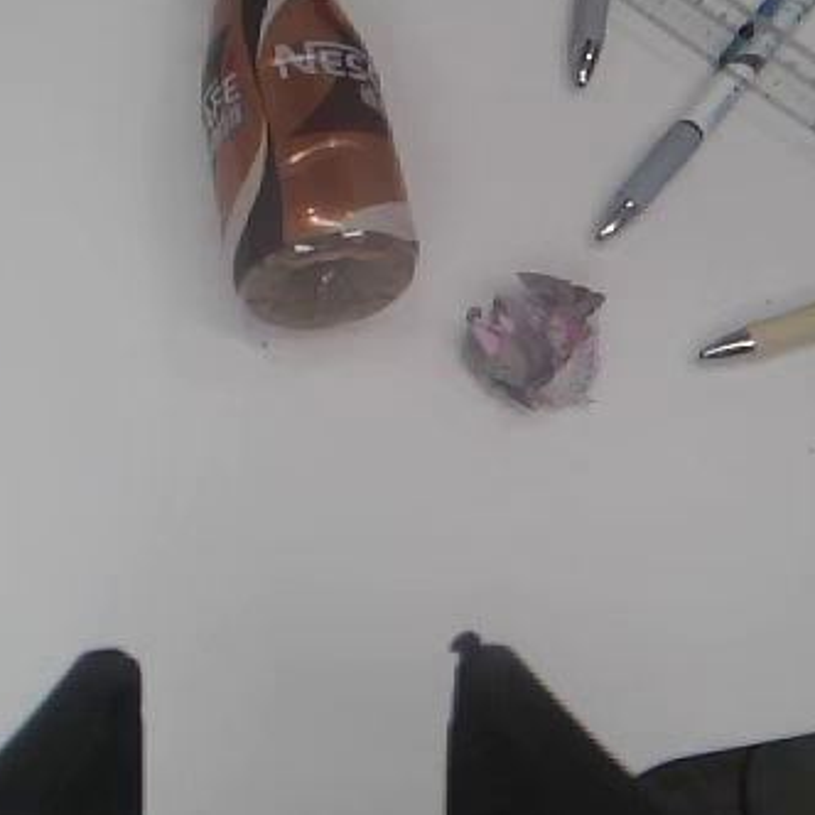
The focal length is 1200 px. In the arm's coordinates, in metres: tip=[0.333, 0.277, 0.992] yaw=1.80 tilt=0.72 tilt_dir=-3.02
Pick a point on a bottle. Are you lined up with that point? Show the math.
Bottle: pixel (300, 114)
Going straight down, the gripper lands at: (210, 812)
Gap right in the picture ≈ 0.020 m
Gap up in the picture ≈ 0.191 m
Picture right, in the arm's axes = (cos(yaw), sin(yaw)) = (cos(1.80), sin(1.80)) = (-0.227, 0.974)
Picture up, in the arm's axes = (-sin(yaw), cos(yaw)) = (-0.974, -0.227)
Move = gap right * picture right + gap up * picture up = 0.020 * (-0.227, 0.974) + 0.191 * (-0.974, -0.227) = (-0.191, -0.024) m
Goal = tip + move = (0.333, 0.277) + (-0.191, -0.024) = (0.142, 0.253) m
Distance to move = sqrt((-0.191)^2 + (-0.024)^2) = 0.193 m
Lined up (within 0.02 m)? 0.193 >= 0.02, so no
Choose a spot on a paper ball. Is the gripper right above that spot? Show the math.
Paper ball: pixel (538, 337)
Going straight down, the gripper lands at: (210, 812)
Gap right in the picture ≈ 0.097 m
Gap up in the picture ≈ 0.140 m
Picture right, in the arm's axes = (cos(yaw), sin(yaw)) = (cos(1.80), sin(1.80)) = (-0.227, 0.974)
Picture up, in the arm's axes = (-sin(yaw), cos(yaw)) = (-0.974, -0.227)
Move = gap right * picture right + gap up * picture up = 0.097 * (-0.227, 0.974) + 0.140 * (-0.974, -0.227) = (-0.158, 0.063) m
Goal = tip + move = (0.333, 0.277) + (-0.158, 0.063) = (0.175, 0.340) m
Distance to move = sqrt((-0.158)^2 + 0.063^2) = 0.170 m
Lined up (within 0.02 m)? 0.170 >= 0.02, so no
